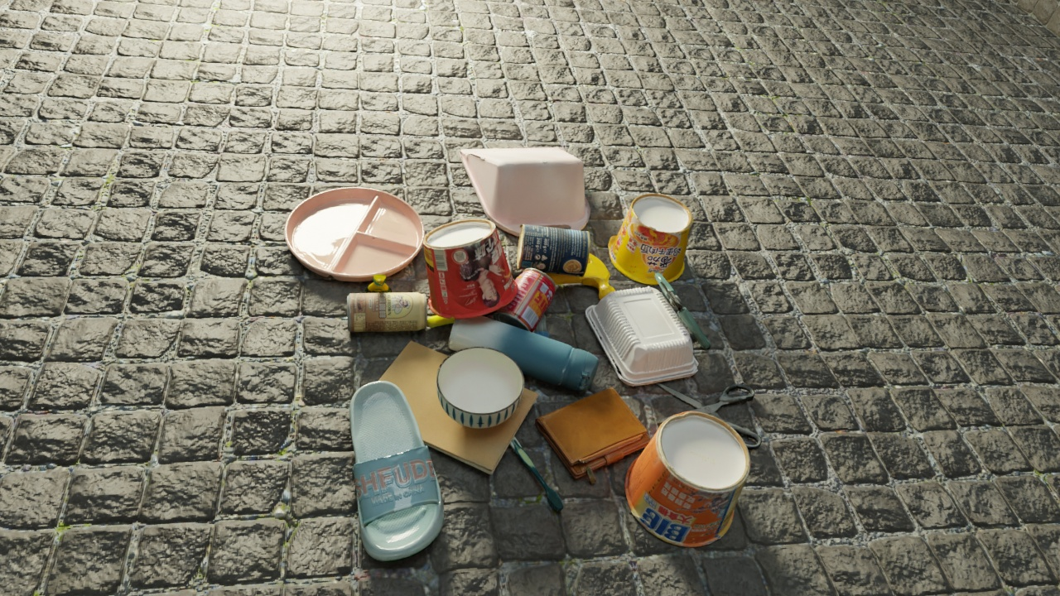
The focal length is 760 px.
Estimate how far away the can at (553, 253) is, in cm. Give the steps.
Endpoints: (518, 245), (589, 254)
Physical size ≈ 11.6 cm
Size in the image = √((589 − 518)² + (254 − 245)²) = 72 px
Distance = focal length × physical size / size in the image = 760 × 11.6 / 72 = 122.4 cm
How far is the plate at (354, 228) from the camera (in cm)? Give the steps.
Endpoints: (284, 233), (424, 233)
Physical size ≈ 23.5 cm
Size in the image = 424 − 284 = 140 px
Distance = focal length × physical size / size in the image = 760 × 23.5 / 140 = 127.6 cm
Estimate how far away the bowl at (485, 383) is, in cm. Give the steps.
Endpoints: (436, 386), (524, 386)
Physical size ≈ 11.8 cm
Size in the image = 524 − 436 = 88 px
Distance = focal length × physical size / size in the image = 760 × 11.8 / 88 = 101.9 cm
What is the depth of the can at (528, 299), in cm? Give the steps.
Endpoints: (541, 271), (512, 325)
Physical size ≈ 9.5 cm
Size in the image = √((541 − 512)² + (325 − 271)²) = 61 px
Distance = focal length × physical size / size in the image = 760 × 9.5 / 61 = 118.4 cm
